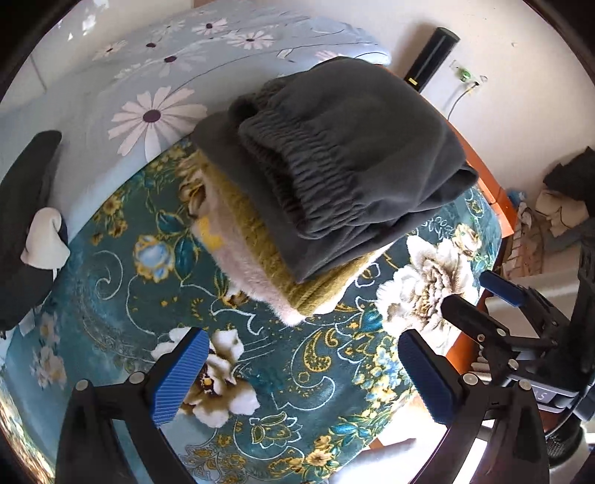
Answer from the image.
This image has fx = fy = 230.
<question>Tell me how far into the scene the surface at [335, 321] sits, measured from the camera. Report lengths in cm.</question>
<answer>About 34.4 cm.</answer>
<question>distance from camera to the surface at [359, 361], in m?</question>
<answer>About 0.338 m.</answer>
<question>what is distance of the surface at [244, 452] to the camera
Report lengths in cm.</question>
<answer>About 26.5 cm.</answer>
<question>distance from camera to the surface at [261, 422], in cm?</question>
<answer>About 28.3 cm.</answer>
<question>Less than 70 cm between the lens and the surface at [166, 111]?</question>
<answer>Yes.</answer>
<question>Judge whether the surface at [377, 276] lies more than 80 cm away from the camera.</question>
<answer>No.</answer>
